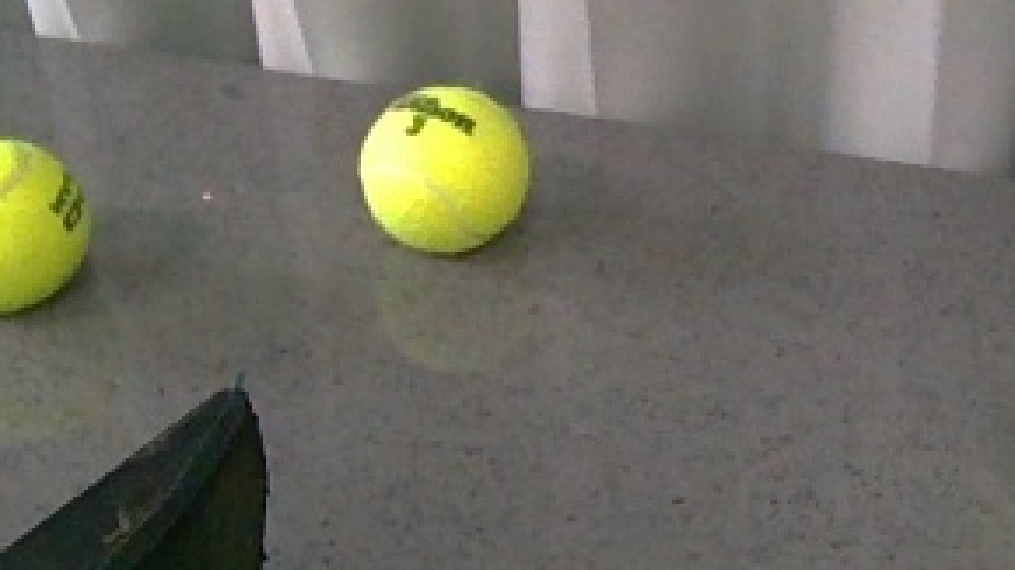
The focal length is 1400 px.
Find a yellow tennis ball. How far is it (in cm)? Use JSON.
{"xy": [446, 152], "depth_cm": 55.7}
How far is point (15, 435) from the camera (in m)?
0.494
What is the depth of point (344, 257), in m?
0.592
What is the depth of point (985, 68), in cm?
63.9
